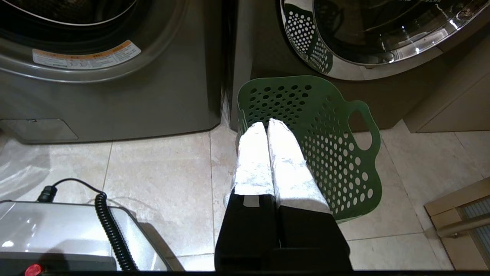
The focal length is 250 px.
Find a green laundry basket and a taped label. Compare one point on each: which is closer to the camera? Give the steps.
Green laundry basket: at (300, 100), depth ≈ 74.8 cm
Taped label: at (102, 59), depth ≈ 61.2 cm
Compare the depths: 61.2 < 74.8
Closer to the camera: taped label
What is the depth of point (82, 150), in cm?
85.1
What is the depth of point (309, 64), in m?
0.63
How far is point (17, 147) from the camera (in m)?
0.84
